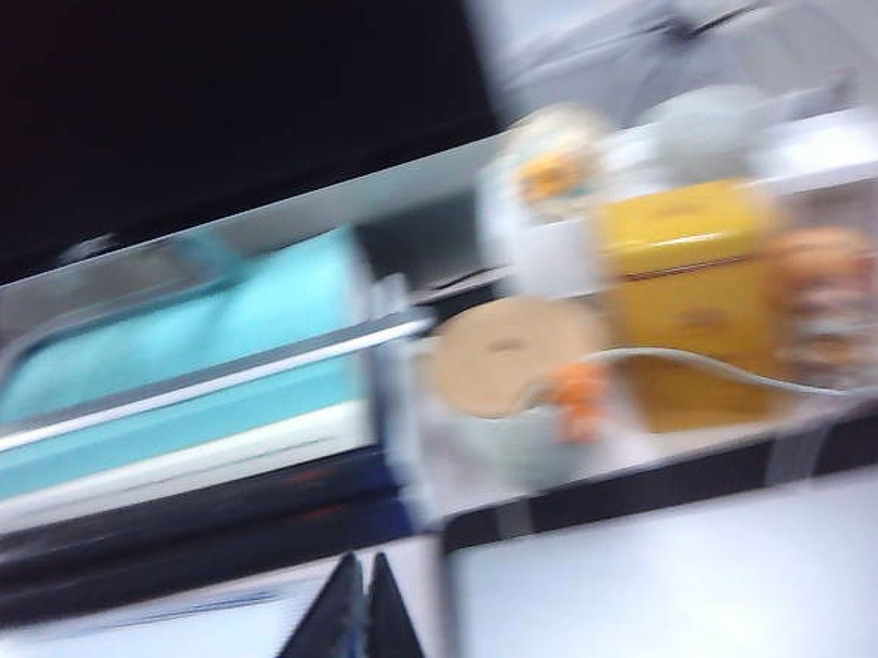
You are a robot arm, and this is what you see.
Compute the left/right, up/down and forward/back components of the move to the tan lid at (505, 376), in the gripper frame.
right: 4.4 centimeters / down: 15.2 centimeters / forward: 23.7 centimeters
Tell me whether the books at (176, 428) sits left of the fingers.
yes
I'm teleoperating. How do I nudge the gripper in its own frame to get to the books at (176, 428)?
left: 14.9 centimeters / down: 19.4 centimeters / forward: 23.8 centimeters
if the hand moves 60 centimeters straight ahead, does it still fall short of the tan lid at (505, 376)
no
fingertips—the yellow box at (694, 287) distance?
30.4 centimeters
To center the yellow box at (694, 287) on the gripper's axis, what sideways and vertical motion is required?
right: 14.2 centimeters / down: 10.0 centimeters
